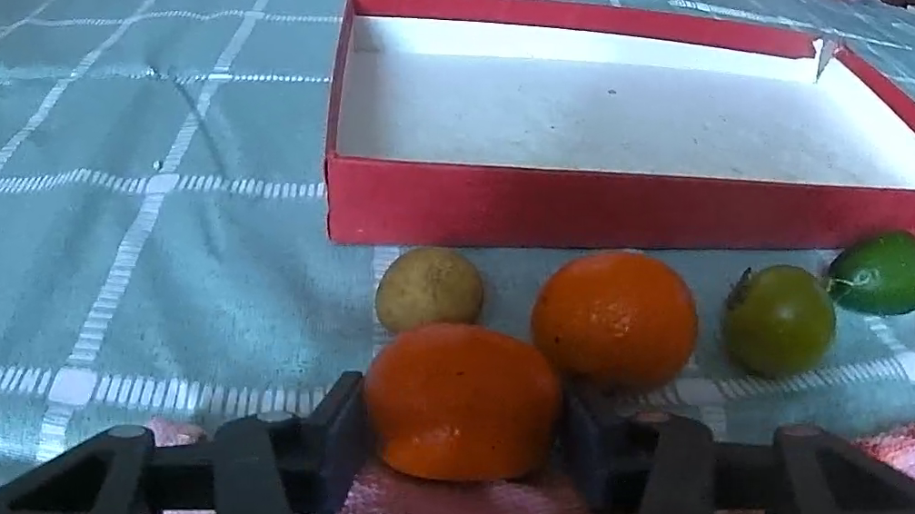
Should someone behind the camera, looking the same way, grab the lime at 780,321 with their left or right hand if they want to reach across their body?
left
Hauling the green round fruit at 880,276 over to the small orange at 462,400, which side of the green round fruit at 880,276 is the leading side, left or right?
left
Which way should I push the lime at 780,321 to get it closer to the small orange at 462,400: left or right, from the camera's view?
left
To shove the green round fruit at 880,276 toward the middle of the image, which side of it do you press on, right or left?
right
If a sensor reports each object's distance from the lens in meters, which reading would be higher, the green round fruit at 880,276 or the small orange at 462,400?
the green round fruit
